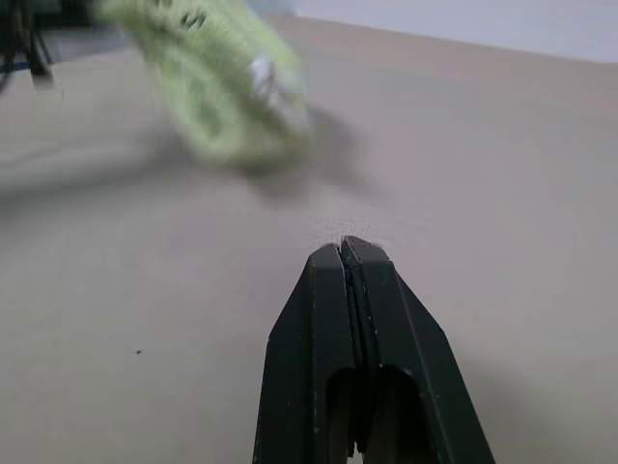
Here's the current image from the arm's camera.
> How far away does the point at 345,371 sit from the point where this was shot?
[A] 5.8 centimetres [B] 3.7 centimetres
[A] 5.8 centimetres
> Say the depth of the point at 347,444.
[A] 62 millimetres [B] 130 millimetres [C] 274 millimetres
[A] 62 millimetres
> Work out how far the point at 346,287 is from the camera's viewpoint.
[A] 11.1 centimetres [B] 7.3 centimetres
[B] 7.3 centimetres
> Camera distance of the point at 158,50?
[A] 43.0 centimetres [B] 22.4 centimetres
[B] 22.4 centimetres
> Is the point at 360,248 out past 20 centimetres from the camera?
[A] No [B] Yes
[A] No
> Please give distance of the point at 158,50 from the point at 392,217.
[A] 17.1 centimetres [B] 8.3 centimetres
[A] 17.1 centimetres
